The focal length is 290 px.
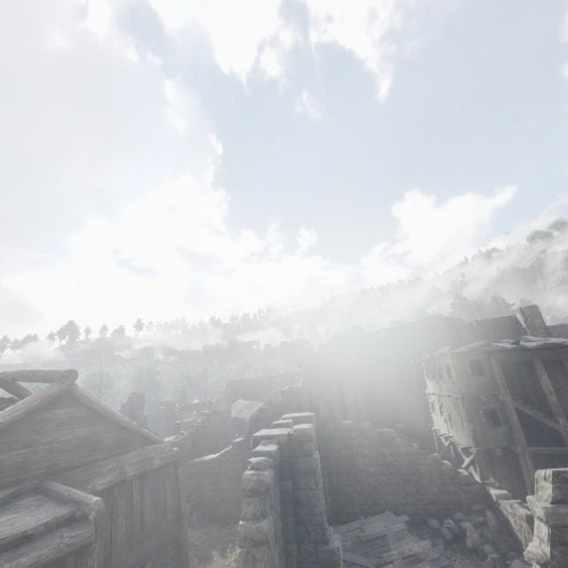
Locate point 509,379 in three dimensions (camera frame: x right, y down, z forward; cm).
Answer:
(1488, 640, 1888)

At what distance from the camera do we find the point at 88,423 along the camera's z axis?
9.03 meters

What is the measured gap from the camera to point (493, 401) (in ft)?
56.0

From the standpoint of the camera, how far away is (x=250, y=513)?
25.0ft

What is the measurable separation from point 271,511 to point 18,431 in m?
7.14

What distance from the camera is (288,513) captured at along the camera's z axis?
9.10 m

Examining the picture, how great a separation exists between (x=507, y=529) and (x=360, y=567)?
301 inches

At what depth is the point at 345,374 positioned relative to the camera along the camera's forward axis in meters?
26.6

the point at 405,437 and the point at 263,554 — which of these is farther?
the point at 405,437

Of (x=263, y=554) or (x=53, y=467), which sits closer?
(x=263, y=554)

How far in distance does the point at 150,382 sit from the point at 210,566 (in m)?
54.8

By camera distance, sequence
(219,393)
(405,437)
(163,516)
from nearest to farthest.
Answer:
1. (163,516)
2. (405,437)
3. (219,393)

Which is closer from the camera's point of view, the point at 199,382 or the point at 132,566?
the point at 132,566

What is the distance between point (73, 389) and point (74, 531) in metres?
3.68

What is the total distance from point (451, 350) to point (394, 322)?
1597 cm

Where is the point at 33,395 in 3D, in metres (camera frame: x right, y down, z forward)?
(-6.87, 3.11, 7.86)

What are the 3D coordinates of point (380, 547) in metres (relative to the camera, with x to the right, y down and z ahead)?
(4.35, 11.96, 12.85)

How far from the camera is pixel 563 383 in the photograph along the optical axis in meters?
18.1

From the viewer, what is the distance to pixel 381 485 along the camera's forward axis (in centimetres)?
1651

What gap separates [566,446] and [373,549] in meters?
12.1

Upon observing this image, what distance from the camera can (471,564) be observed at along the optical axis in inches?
484

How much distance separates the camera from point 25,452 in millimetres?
7583

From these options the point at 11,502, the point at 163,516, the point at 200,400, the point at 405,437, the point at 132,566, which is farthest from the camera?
the point at 200,400
